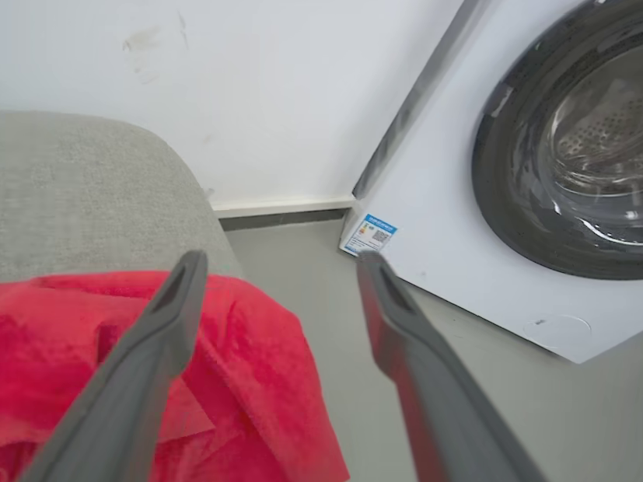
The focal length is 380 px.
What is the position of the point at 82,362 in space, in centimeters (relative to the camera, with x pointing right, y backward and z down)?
(-8.6, -12.8, 4.4)

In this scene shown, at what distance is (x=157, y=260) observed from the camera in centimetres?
25.4

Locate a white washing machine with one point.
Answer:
(427,198)

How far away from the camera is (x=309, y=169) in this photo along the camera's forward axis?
753 mm

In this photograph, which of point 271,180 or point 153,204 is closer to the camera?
point 153,204

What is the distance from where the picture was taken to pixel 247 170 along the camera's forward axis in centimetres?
67.6

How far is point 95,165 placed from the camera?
0.960 ft

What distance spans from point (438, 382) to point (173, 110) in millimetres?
552

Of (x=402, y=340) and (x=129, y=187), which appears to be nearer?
(x=402, y=340)

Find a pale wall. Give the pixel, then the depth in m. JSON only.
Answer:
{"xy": [248, 57], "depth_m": 0.526}

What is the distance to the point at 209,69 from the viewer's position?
509 millimetres

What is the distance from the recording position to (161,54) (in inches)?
18.18

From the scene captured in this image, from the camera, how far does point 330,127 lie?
2.296ft

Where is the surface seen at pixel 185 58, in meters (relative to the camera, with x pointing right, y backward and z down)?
(-0.178, -0.481, -0.240)

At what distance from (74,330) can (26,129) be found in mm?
250

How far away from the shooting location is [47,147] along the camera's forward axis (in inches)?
11.15

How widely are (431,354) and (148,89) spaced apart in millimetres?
530

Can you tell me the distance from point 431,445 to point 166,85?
54.2cm
